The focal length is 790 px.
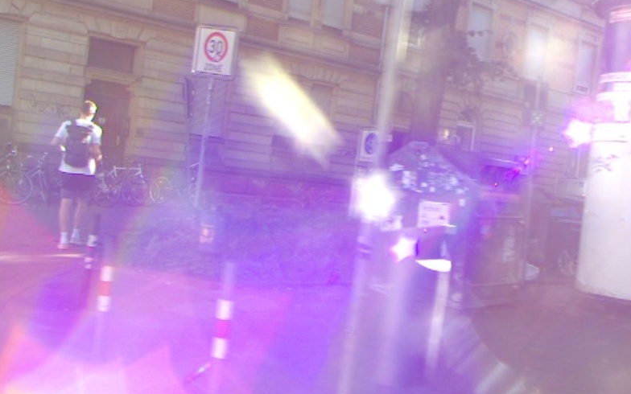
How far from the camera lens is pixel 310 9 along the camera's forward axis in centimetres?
2523

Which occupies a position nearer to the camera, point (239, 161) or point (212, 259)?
point (212, 259)

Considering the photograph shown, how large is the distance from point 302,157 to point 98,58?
21.3 ft

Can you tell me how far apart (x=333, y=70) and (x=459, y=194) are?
1751cm

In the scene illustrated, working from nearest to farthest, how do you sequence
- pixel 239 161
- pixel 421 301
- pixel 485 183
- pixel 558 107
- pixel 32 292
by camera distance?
1. pixel 421 301
2. pixel 32 292
3. pixel 485 183
4. pixel 239 161
5. pixel 558 107

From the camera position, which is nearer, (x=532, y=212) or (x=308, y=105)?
(x=532, y=212)

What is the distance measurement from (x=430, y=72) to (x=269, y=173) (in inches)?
535

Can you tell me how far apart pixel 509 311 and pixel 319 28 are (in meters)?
17.2

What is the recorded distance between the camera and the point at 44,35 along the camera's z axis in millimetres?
21220

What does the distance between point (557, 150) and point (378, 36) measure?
10039 mm

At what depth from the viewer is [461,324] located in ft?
26.7

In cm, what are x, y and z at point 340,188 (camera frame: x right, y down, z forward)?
(86, -26, 2609)

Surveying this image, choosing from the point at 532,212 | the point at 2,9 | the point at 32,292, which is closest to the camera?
the point at 32,292

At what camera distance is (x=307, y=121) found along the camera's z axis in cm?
2550

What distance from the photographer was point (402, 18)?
3.63m

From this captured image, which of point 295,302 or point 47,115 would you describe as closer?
point 295,302

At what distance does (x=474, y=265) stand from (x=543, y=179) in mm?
24159

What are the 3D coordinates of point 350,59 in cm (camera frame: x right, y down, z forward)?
(120, -426, 2600)

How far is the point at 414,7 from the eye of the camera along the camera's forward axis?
3.73 metres

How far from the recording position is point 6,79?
21.1 metres

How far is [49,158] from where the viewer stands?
21408 millimetres

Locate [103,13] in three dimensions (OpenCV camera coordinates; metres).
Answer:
(-5.23, -4.51, 21.70)

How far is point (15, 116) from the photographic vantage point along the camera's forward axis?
21.1m
